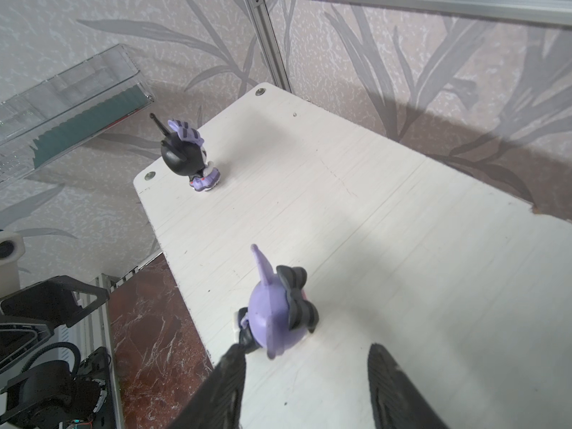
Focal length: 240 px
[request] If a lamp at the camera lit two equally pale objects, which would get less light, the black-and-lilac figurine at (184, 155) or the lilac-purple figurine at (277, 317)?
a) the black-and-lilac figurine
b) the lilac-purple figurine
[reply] a
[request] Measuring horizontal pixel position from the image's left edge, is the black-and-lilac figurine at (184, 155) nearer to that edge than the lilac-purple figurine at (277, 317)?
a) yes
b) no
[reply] a
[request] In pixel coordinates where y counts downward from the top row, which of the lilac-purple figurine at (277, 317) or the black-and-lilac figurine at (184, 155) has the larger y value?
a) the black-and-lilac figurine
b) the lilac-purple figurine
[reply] b
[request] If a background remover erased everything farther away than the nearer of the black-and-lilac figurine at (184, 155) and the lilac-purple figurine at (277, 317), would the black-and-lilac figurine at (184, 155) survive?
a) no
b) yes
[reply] a
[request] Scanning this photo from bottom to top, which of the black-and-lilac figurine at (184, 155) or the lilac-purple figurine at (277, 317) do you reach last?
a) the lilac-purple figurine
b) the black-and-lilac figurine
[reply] b
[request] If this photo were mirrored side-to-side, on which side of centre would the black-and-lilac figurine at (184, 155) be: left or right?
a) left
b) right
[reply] b
